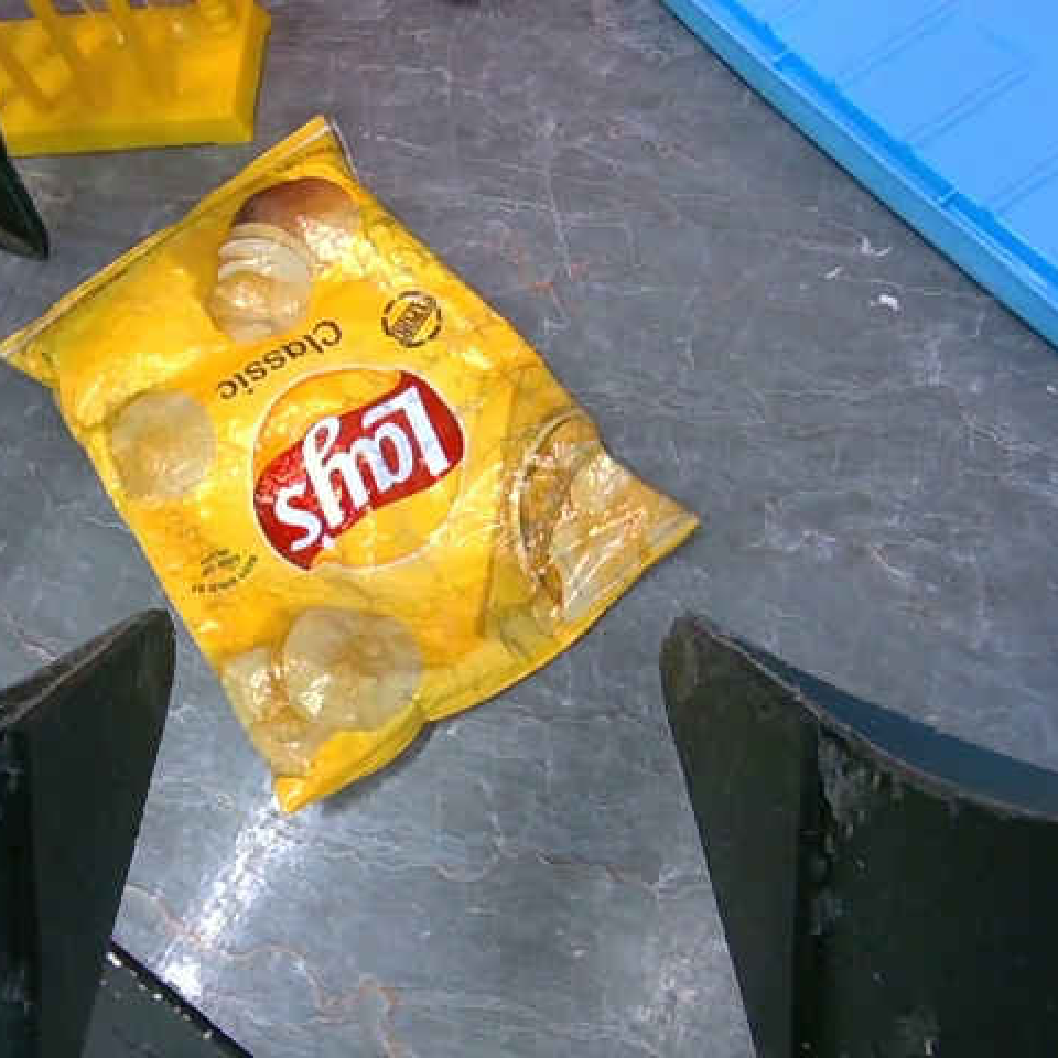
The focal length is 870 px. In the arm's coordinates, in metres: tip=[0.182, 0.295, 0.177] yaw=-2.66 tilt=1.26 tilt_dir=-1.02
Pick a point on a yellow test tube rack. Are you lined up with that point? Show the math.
Yellow test tube rack: at (113, 78)
Spot straight below the gripper: (502, 748)
Gap right in the picture ≈ -0.174 m
Gap up in the picture ≈ 0.318 m
Picture right, in the arm's axes = (cos(yaw), sin(yaw)) = (cos(-2.66), sin(-2.66)) = (-0.886, -0.463)
Picture up, in the arm's axes = (-sin(yaw), cos(yaw)) = (0.463, -0.886)
Move = gap right · picture right + gap up · picture up = -0.174 · (-0.886, -0.463) + 0.318 · (0.463, -0.886) = (0.301, -0.201) m
New position = tip + move = (0.182, 0.295) + (0.301, -0.201) = (0.483, 0.094) m
Length of the move = √(0.301² + (-0.201)²) = 0.362 m
Lined up (within 0.02 m)? 0.362 ≥ 0.02, so no
